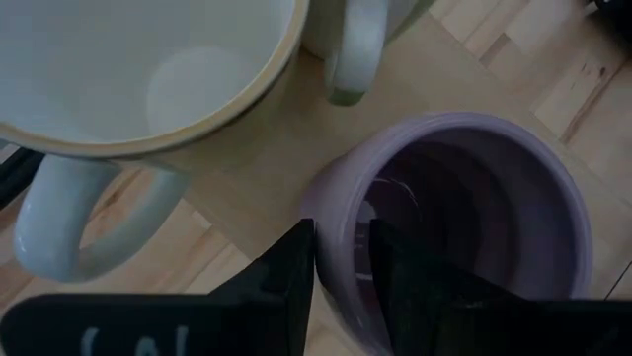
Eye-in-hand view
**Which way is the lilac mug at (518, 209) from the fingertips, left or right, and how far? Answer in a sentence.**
The left/right displacement of the lilac mug at (518, 209) relative to the tool tip is 6.8 centimeters right.

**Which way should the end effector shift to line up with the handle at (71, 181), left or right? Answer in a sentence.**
In this image, the handle at (71, 181) sits on the gripper's left.

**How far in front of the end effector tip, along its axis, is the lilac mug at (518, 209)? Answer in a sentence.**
In the gripper's forward direction, the gap from the tips to the lilac mug at (518, 209) measures 1.7 centimeters.

